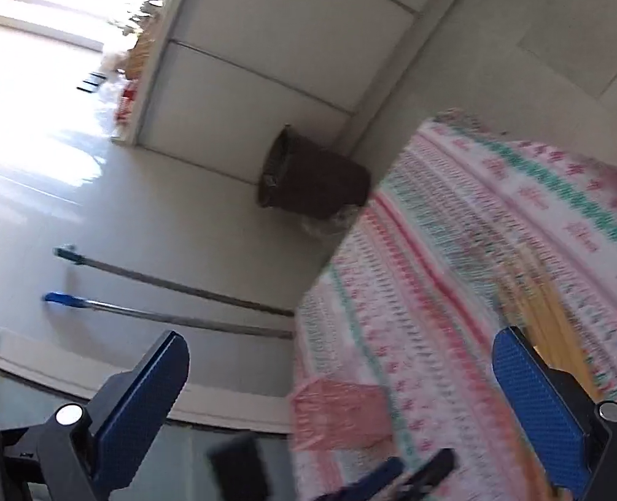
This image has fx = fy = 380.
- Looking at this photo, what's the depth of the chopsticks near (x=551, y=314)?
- Approximately 264 mm.
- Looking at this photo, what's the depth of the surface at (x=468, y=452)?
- Approximately 298 mm.
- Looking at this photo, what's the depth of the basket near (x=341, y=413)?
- Approximately 384 mm.
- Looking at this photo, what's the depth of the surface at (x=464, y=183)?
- Approximately 396 mm.
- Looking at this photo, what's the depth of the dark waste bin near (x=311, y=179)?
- Approximately 1040 mm.
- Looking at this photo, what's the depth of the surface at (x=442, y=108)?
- Approximately 895 mm.
